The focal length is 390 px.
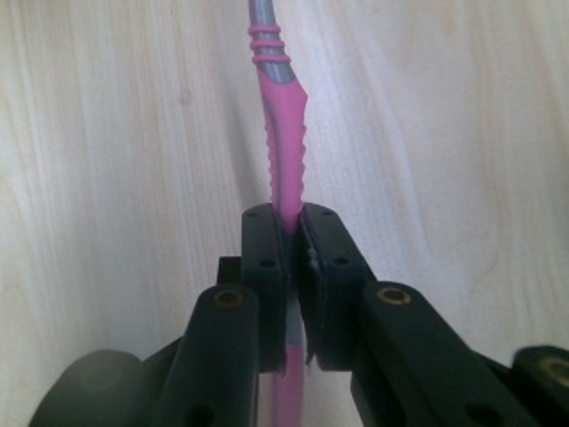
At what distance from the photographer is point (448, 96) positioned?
0.512 feet

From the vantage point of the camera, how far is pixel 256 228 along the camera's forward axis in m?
0.09

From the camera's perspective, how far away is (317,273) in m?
0.08

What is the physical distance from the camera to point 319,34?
158mm

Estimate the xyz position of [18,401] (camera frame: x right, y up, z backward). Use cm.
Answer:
(-10.1, -7.2, -13.8)

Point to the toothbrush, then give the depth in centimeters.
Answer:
(281, 150), 9.6 centimeters

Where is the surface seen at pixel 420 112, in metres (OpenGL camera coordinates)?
(0.052, 0.039, -0.155)

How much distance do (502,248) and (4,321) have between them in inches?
7.56

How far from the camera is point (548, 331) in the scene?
0.481 ft

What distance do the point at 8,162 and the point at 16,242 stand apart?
3.4cm

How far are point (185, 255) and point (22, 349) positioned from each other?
73mm

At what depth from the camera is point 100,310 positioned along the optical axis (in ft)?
0.47

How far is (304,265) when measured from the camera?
0.293 feet

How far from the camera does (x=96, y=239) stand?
14.6 cm

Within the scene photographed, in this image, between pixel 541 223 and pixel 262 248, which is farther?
pixel 541 223

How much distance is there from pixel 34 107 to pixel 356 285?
152mm

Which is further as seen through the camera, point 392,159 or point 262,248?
point 392,159
